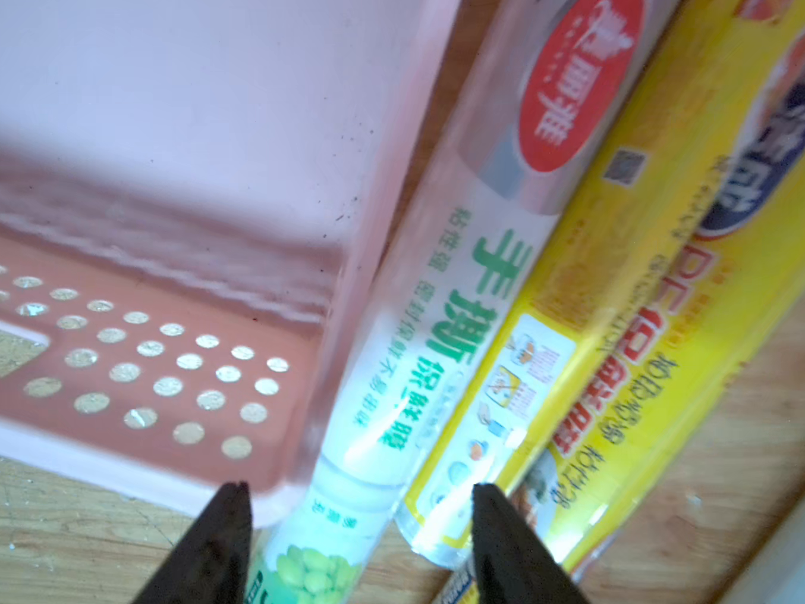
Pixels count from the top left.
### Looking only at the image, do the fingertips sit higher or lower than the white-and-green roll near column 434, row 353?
lower

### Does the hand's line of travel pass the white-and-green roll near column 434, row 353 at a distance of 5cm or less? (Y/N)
Y

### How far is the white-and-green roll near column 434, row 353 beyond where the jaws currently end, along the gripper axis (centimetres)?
4.6

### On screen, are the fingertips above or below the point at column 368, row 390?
below

